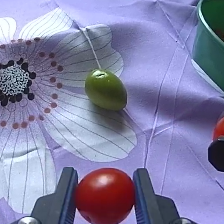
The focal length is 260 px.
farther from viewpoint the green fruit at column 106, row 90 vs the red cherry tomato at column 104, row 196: The green fruit
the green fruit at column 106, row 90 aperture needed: 4.5 cm
